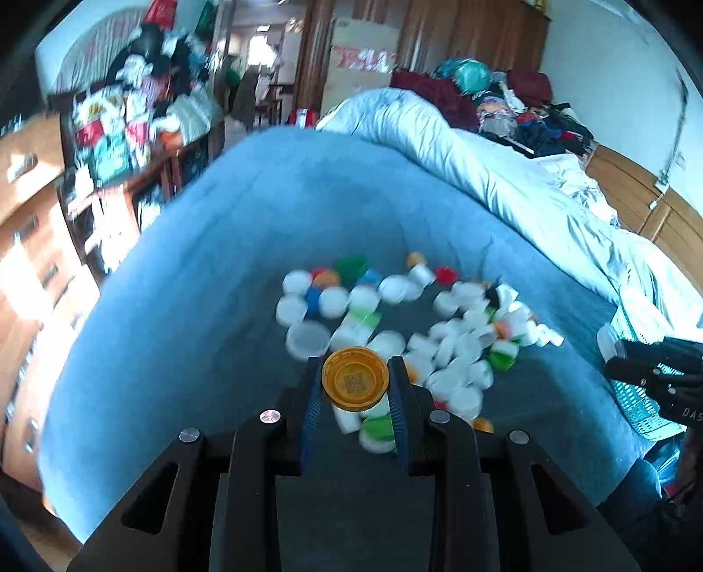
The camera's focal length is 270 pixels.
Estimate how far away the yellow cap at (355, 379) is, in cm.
11.9
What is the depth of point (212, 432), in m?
0.17
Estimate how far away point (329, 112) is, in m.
1.03
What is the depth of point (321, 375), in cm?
11.2
